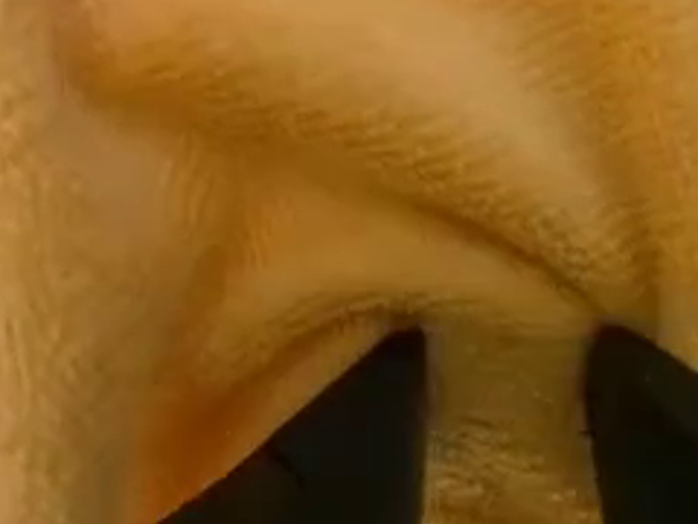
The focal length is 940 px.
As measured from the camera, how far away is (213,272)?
0.349ft

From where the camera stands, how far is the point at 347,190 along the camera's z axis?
10.3cm

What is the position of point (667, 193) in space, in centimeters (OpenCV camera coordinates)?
(3.4, -0.7, 9.9)

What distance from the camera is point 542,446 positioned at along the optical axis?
10.7 cm

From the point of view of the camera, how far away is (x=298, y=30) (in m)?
0.10

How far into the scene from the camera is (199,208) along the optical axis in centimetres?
10.5

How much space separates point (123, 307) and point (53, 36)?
1.17 inches

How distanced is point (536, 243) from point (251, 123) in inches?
1.30

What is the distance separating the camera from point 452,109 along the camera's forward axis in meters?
0.10

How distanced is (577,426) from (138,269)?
5.2cm

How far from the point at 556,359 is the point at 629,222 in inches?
0.68

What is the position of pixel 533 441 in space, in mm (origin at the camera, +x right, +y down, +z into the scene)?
(21, 20, 107)

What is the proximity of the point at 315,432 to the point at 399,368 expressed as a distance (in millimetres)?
16

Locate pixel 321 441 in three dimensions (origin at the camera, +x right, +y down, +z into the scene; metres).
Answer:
(-0.002, 0.014, 0.076)

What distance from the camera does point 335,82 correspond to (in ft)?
0.31

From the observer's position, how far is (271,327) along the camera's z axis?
10.7 centimetres

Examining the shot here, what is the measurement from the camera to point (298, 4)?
9.6 cm
